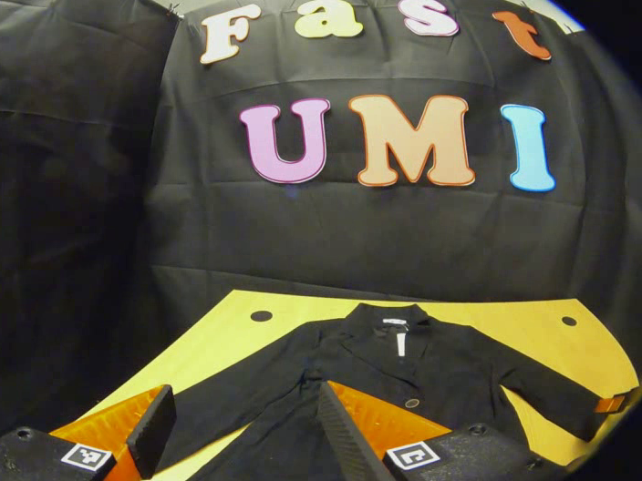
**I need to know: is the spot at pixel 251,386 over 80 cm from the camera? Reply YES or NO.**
NO.

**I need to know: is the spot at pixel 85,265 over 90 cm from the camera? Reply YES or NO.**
NO.

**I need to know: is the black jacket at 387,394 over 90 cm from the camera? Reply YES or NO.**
NO.

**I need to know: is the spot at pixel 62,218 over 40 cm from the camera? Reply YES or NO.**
YES.

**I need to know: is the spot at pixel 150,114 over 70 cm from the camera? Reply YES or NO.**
YES.

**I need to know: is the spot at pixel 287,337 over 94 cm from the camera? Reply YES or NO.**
NO.

